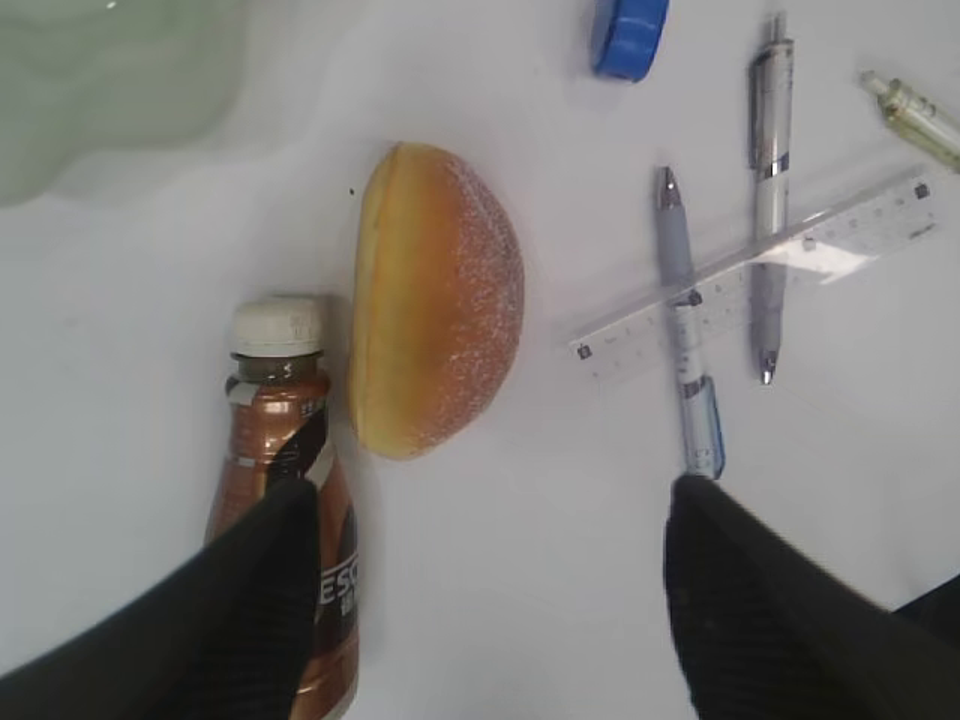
Operator: Where does the bun sit laterally compared with the fingertips?
Robot: Approximately 18 mm to the left.
Operator: What is the depth gap between the gripper fingertips and the bottle, along the approach direction only?
Robot: Looks like 132 mm.
Operator: Approach-axis distance from fingertips to the bun, please.
Robot: The bun is 130 mm ahead.
Operator: What is the depth gap between the gripper fingertips and the blue sharpener, along the approach direction only?
Robot: 181 mm more.
Operator: For the next grasp on the bottle, shift left or shift right?
Robot: Left for the bottle.
Operator: Seen from my wrist camera, is the blue sharpener above or below my line, and how far?
Robot: Estimate: 79 mm up.
Operator: If I wanted my jaws lined up with the blue sharpener, how far would I slide sideways?
Robot: Probably 49 mm to the right.
